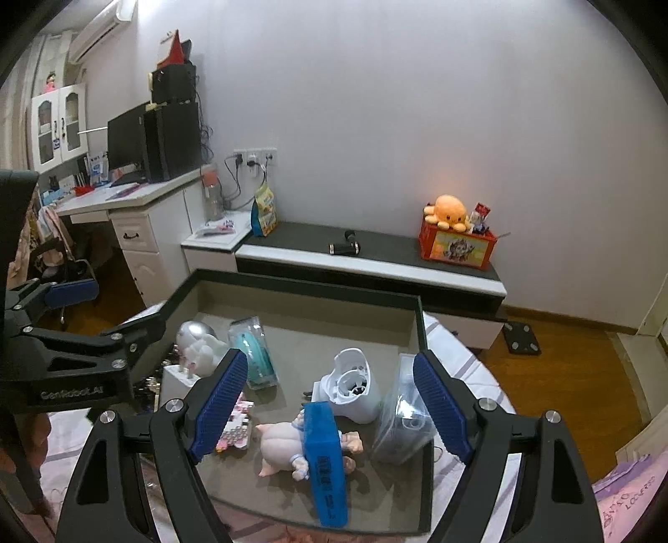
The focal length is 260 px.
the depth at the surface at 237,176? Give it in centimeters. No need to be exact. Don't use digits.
One hundred nineteen centimetres
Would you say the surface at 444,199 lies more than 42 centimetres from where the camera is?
Yes
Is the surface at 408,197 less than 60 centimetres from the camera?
No
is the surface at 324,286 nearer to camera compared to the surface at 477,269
Yes
